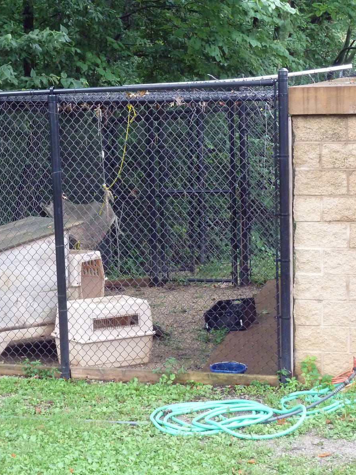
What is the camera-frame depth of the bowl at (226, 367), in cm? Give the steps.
Edge pixels: (209, 367), (247, 367)
Actual size across the view ≈ 31.1 cm
Size in pixels = 247 - 209 = 38 px
Focal length ≈ 1080 px
Depth = focal length · actual size / size in pixels = 1080 · 31.1 / 38 = 883.9 cm
